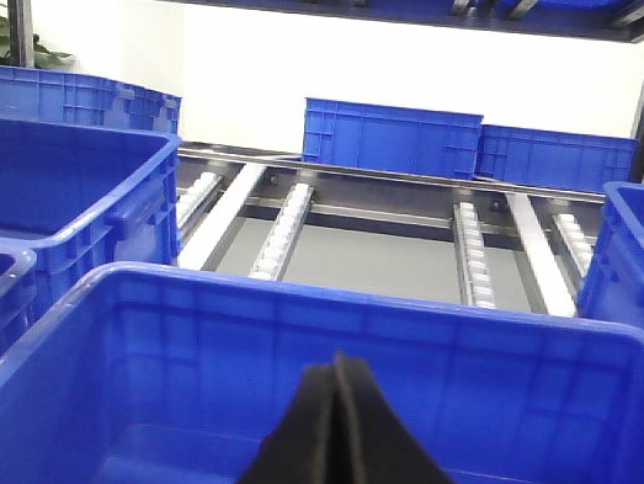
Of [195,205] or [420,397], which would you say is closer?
[420,397]

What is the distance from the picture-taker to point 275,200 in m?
1.146

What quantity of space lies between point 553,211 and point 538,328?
697 millimetres

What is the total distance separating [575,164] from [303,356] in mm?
1523

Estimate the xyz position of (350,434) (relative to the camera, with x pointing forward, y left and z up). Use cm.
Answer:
(8.7, -0.4, -2.8)

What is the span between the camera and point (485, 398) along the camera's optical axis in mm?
485

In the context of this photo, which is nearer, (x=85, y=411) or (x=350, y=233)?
(x=85, y=411)

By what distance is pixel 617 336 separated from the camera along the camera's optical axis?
1.466ft

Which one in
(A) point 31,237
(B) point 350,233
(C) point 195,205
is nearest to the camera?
(A) point 31,237

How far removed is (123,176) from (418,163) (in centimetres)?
85.6

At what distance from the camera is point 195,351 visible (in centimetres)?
50.2

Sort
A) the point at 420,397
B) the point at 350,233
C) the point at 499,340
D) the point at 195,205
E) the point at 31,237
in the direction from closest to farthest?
1. the point at 499,340
2. the point at 420,397
3. the point at 31,237
4. the point at 195,205
5. the point at 350,233

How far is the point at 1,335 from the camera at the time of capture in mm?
444

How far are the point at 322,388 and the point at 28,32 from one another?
226.4cm

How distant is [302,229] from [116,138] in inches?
15.86

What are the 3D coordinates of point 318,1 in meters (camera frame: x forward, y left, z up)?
(2.031, 0.012, 0.800)

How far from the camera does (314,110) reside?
4.896 ft

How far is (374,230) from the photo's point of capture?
1126 mm

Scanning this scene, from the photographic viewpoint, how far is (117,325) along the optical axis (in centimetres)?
49.2

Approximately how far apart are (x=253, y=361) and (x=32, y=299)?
0.180 meters

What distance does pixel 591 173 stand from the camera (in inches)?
69.73

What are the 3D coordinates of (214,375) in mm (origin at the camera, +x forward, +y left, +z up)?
(511, 90, -112)

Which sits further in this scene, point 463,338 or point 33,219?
point 33,219
